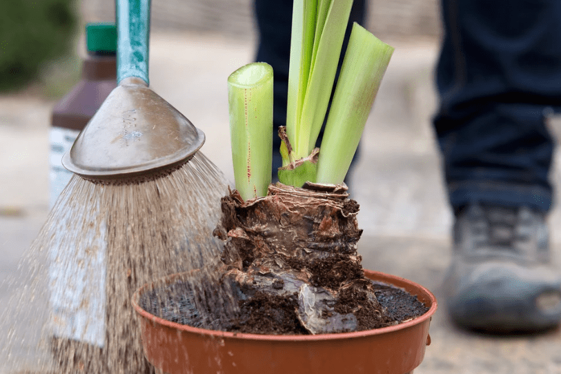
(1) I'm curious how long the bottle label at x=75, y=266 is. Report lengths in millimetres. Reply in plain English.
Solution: 163mm, roughly.
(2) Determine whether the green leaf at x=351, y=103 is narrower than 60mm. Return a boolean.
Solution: True
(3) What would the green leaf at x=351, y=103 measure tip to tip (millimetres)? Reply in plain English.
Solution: Approximately 93mm.
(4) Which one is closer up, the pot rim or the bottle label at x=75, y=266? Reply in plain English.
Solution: The pot rim is nearer the lens.
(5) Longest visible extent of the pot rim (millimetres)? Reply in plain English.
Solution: I'd put the pot rim at 163mm.
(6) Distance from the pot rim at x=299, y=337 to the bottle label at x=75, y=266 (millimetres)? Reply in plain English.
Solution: Estimated: 266mm.
